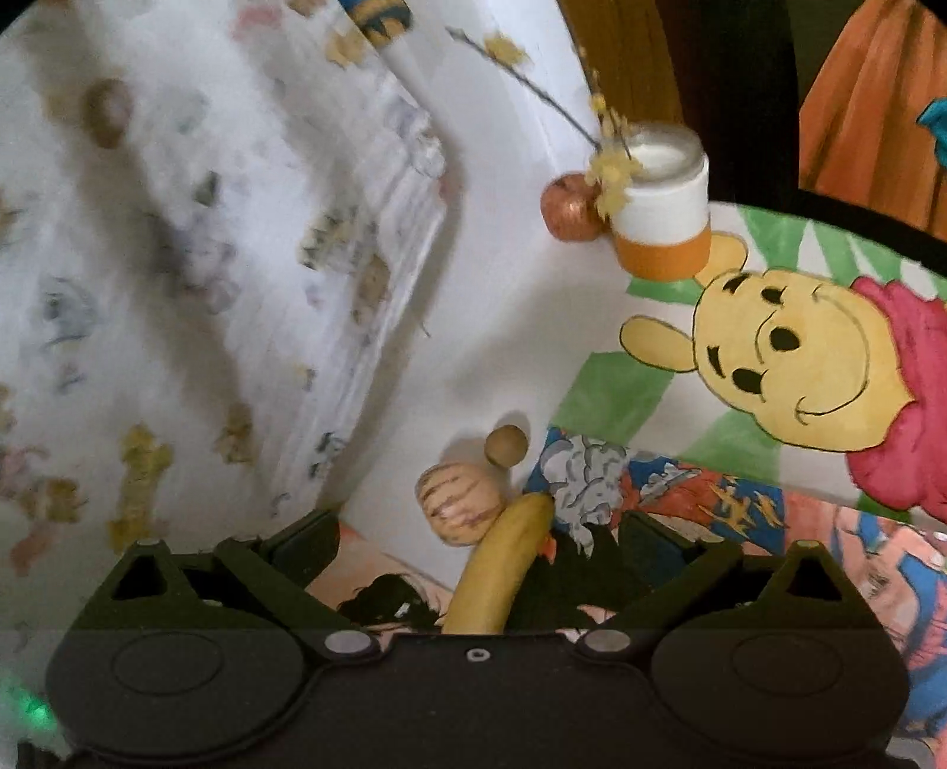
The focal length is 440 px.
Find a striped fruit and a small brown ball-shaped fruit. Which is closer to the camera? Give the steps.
Striped fruit: at (458, 502), depth ≈ 24.5 cm
Small brown ball-shaped fruit: at (506, 444), depth ≈ 28.2 cm
Comparison: 24.5 < 28.2
Closer: striped fruit
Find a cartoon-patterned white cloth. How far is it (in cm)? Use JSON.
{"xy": [177, 266], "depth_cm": 17.5}
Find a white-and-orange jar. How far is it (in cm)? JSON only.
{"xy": [660, 204], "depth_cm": 25.5}
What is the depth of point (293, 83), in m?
0.171
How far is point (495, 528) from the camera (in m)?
0.242
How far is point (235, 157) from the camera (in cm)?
17.2
